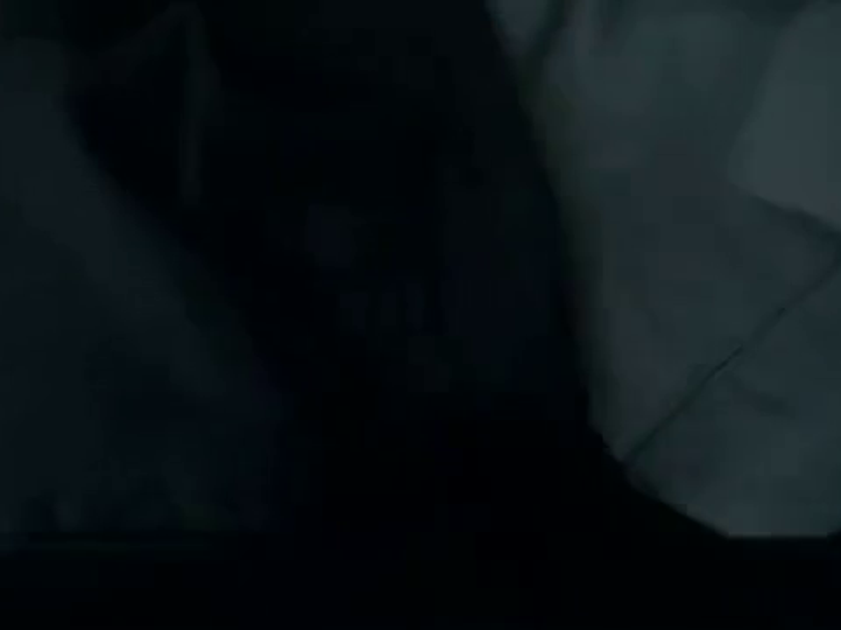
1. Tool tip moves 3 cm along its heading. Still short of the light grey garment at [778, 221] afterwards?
yes
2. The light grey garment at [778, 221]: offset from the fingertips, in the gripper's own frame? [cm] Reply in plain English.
It's 9.8 cm right, 2.4 cm up and 6.9 cm forward.
